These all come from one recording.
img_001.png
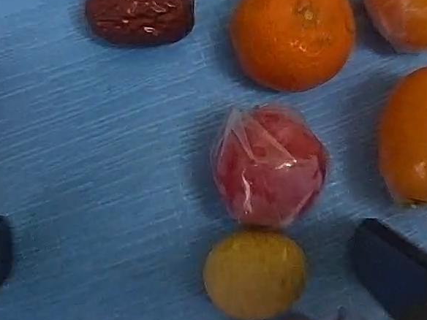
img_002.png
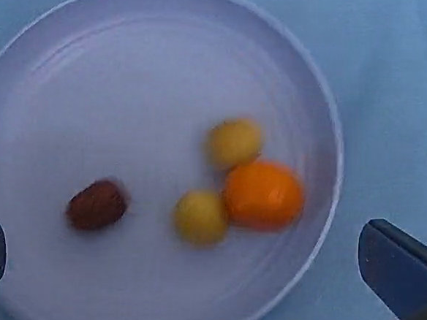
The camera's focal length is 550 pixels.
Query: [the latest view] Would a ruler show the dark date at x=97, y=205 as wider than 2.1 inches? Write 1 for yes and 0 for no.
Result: 0
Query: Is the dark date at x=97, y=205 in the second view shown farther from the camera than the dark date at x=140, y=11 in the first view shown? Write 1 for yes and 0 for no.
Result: 1
